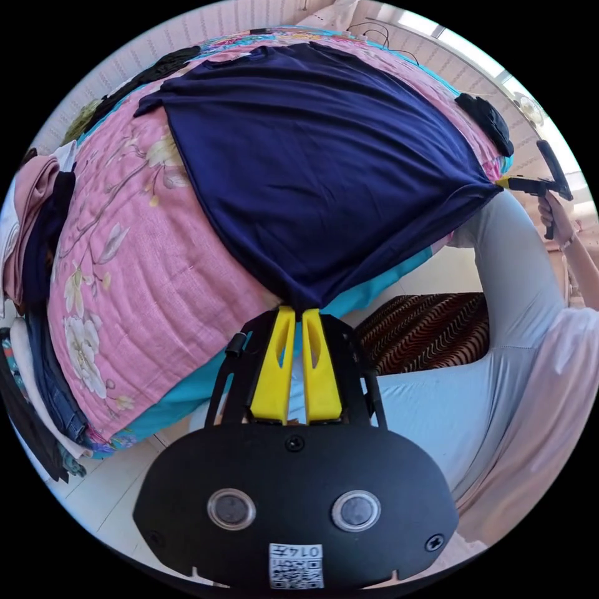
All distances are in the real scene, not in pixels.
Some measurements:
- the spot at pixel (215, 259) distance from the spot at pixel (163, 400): 15 centimeters.
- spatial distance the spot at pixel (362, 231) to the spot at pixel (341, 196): 3 centimeters.
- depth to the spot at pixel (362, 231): 13 centimeters.
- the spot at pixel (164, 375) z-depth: 12 centimeters.
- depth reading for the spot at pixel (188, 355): 13 centimeters.
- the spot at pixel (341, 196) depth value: 12 centimeters.
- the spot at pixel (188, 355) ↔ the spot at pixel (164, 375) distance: 4 centimeters.
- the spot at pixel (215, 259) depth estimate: 12 centimeters.
